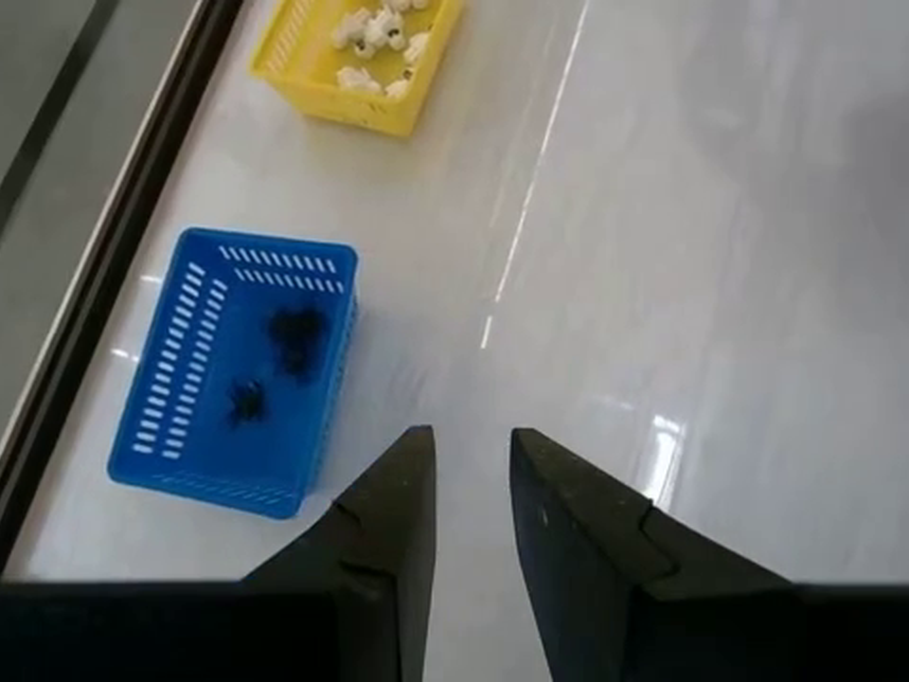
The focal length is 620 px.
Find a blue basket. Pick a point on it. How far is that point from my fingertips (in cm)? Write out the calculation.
Where the fingertips would meet: at (475, 454), depth ≈ 11.0 cm
Blue basket: at (239, 370), depth ≈ 39.6 cm
Ahead = object depth − fingertip depth = 39.6 − 11.0 = 28.6 cm
Right of the fingertips ≈ -12.6 cm
Down from the fingertips ≈ -0.4 cm
Total distance = √(ahead² + right² + down²) = √(28.6² + (-12.6)² + (-0.4)²) = 31.3 cm
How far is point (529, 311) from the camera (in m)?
0.38
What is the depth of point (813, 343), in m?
0.35
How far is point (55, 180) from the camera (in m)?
1.59
